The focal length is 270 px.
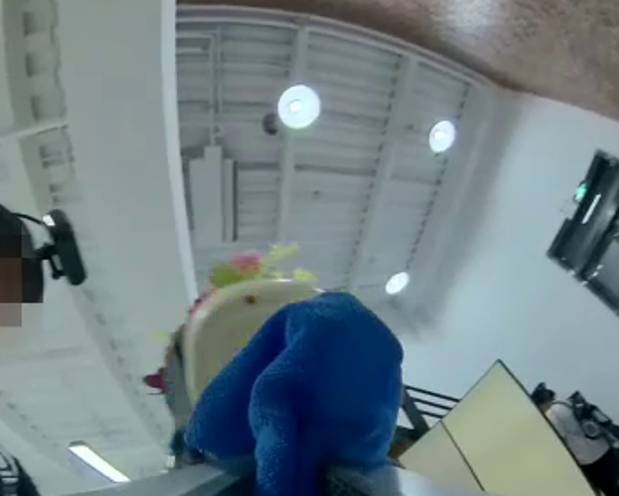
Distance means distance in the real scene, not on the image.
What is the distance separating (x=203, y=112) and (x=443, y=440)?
5.29 meters

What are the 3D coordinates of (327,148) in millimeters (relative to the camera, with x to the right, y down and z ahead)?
(330, -1807, 5061)

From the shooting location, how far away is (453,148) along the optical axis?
5738mm

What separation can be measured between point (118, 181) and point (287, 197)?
3962 mm

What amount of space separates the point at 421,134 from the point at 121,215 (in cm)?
570.2

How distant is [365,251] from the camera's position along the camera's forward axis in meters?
6.22

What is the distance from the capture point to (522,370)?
158.02 inches

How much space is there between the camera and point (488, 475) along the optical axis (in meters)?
1.54

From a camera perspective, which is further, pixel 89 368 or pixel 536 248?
pixel 536 248

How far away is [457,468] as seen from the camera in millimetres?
1810

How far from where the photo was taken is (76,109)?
89.2 centimetres

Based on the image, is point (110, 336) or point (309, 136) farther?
point (309, 136)

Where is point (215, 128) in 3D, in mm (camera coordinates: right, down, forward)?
(-1432, -1935, 4234)

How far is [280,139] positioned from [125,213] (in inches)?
155.24

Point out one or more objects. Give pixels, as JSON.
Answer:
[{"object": "pot", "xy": [239, 294]}, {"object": "cloth", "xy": [300, 450]}]

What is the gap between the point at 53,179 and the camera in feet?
4.09

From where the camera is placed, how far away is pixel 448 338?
5.82 metres

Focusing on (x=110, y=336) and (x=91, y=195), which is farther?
(x=110, y=336)
